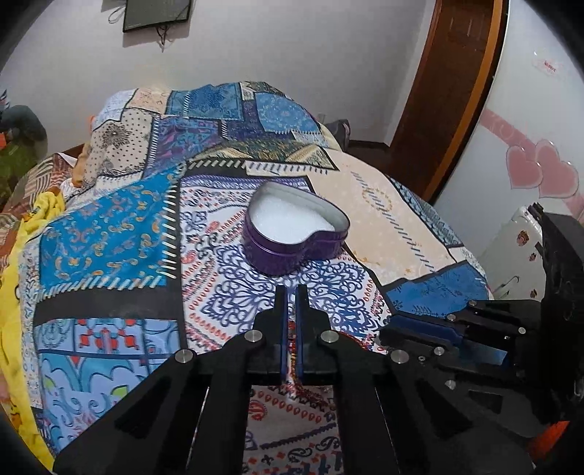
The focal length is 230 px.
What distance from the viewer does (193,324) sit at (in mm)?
146

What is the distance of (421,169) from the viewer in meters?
1.656

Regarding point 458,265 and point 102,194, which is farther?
point 102,194

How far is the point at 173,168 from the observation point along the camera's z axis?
283 mm

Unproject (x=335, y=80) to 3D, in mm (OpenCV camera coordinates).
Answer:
(331, -1175, 1394)

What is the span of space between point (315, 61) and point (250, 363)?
1.724m

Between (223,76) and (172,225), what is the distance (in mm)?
1377

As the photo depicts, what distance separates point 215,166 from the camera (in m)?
0.266

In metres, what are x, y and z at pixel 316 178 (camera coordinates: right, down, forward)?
(0.035, -0.082, 0.316)

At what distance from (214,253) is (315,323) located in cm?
12.9

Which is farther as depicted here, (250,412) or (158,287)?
(158,287)

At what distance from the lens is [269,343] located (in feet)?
0.254

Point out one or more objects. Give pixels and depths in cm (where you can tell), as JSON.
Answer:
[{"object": "wooden door", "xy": [449, 91], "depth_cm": 117.8}, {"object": "purple heart-shaped tin", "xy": [296, 234]}, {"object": "bed", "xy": [110, 234], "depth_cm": 18.4}]

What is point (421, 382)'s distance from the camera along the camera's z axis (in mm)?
52

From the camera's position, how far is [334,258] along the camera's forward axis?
0.710 ft

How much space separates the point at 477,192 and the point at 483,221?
0.490 feet

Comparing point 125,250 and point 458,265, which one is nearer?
point 125,250

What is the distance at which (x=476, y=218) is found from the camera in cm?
84.5
